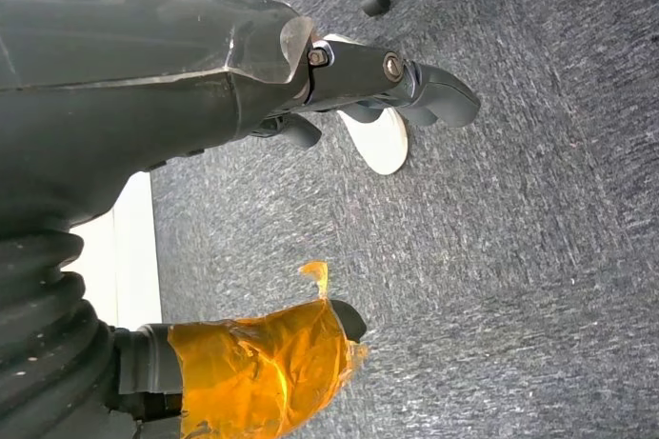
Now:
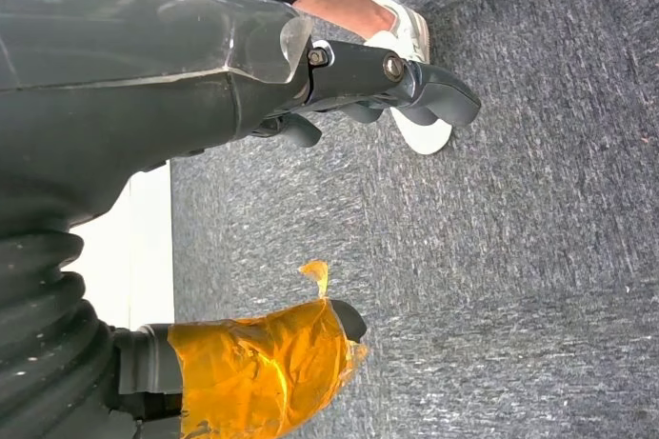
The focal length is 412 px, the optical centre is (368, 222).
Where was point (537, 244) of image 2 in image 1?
[492, 248]
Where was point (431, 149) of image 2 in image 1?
[391, 170]
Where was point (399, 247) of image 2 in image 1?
[370, 263]
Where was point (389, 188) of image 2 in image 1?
[356, 209]
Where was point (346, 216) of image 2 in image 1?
[320, 239]
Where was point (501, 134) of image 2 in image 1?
[451, 150]
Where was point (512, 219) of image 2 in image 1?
[468, 227]
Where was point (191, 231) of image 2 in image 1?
[177, 268]
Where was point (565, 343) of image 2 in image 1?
[525, 337]
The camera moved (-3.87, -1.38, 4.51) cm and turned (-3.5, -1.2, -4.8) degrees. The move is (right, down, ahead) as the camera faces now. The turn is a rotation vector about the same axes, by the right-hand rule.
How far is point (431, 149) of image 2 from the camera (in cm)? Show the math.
In image 1: (391, 170)
Lens distortion: small
Without the rotation = (391, 170) rotated by (3.5, 1.2, 4.8) degrees = (405, 147)
Shift in x = 405 - 431 = -26 px
Pixels from centre = 405 - 368 = 37 px
Depth = (focal length · move right - pixels from centre · move ahead) / shift = (412 · (-3.87) - 37 · 4.51) / (-26) = (-1594.44 - 166.87) / (-26) = -1761.31 / (-26) = 67.7 cm
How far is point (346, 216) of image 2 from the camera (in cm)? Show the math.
In image 1: (320, 239)
Lens distortion: small
Without the rotation = (320, 239) rotated by (3.5, 1.2, 4.8) degrees = (329, 210)
Shift in x = 329 - 346 = -17 px
Pixels from centre = 329 - 368 = -39 px
Depth = (focal length · move right - pixels from centre · move ahead) / shift = (412 · (-3.87) - (-39) · 4.51) / (-17) = (-1594.44 - (-175.89)) / (-17) = -1418.55 / (-17) = 83.4 cm
